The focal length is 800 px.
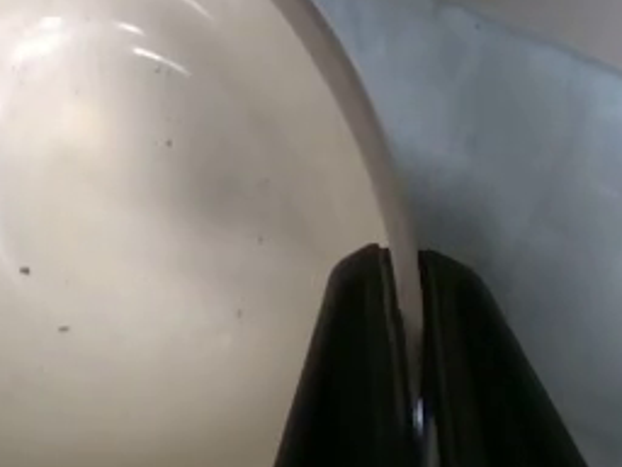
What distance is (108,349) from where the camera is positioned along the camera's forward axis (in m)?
0.20

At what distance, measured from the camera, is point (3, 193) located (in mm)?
198

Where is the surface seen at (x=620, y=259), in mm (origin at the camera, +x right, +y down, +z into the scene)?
(244, 20, 617)

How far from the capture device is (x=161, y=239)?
19.0 centimetres

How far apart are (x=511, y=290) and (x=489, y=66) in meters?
0.18

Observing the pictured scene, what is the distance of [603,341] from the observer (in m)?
0.62

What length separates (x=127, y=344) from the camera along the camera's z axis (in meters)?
0.20

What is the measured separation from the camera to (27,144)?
194mm

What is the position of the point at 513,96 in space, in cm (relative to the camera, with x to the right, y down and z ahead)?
(16.4, -11.0, 64.4)

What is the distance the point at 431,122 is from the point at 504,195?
0.283 feet

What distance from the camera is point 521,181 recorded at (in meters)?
0.65

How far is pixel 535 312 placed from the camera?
641 mm

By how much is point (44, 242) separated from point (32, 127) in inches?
1.08

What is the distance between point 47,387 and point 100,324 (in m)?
0.02

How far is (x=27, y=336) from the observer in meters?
0.20

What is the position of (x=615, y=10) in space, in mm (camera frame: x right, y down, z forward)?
(198, -143, 518)
